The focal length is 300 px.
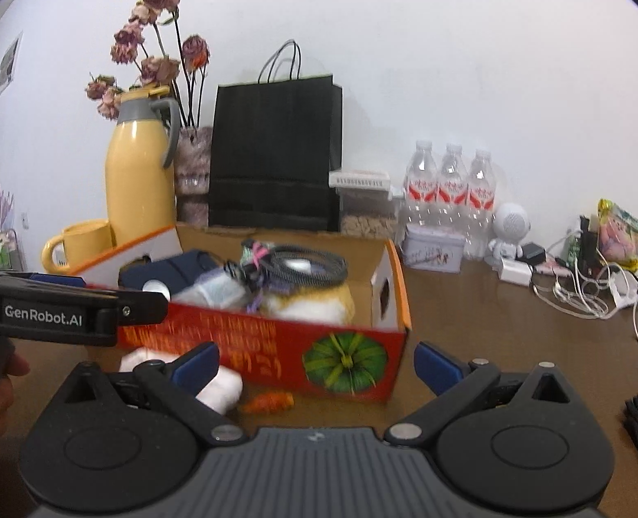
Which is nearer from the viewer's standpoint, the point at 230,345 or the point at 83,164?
the point at 230,345

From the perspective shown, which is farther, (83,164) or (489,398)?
(83,164)

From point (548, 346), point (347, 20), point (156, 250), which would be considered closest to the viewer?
point (548, 346)

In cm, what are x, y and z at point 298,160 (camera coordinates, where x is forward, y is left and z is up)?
(52.9, 3.7, 17.7)

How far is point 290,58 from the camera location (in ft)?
1.877

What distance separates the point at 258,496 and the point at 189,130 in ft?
2.133

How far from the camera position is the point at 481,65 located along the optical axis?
479mm

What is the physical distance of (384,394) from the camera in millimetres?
208

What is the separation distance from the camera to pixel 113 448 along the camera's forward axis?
0.040 meters

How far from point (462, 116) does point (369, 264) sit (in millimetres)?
396

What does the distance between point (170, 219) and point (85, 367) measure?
20.08 inches

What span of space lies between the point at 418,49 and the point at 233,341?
64.1cm

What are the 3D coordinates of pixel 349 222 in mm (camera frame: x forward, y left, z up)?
(534, -53, 65)

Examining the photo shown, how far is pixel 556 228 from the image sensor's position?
1.765ft

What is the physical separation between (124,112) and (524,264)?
0.788 metres

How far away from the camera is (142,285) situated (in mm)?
278

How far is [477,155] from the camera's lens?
52.5 cm

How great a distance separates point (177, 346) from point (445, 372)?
20.8 cm

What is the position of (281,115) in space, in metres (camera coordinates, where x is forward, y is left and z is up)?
(0.516, 0.068, 0.264)

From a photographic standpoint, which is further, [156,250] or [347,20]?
[347,20]

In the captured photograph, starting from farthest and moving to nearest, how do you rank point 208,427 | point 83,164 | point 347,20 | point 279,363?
point 83,164, point 347,20, point 279,363, point 208,427

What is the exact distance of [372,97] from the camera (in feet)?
1.851

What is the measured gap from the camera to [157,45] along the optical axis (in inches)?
23.76
